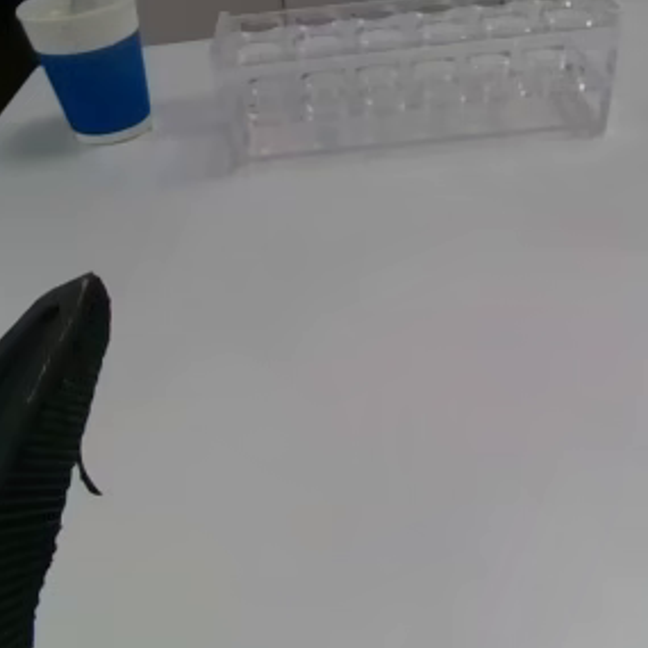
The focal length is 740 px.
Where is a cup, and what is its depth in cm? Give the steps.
Location: (87, 44)
Opposite edges: (77, 15), (94, 141)
Size in the image = √((94 - 77)² + (141 - 15)²) = 127 px
Real size ≈ 8.5 cm
Distance from the camera = focal length · real size / size in the image = 740 · 8.5 / 127 = 49.5 cm
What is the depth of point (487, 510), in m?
0.262
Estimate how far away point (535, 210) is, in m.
0.400
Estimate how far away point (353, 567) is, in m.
0.252
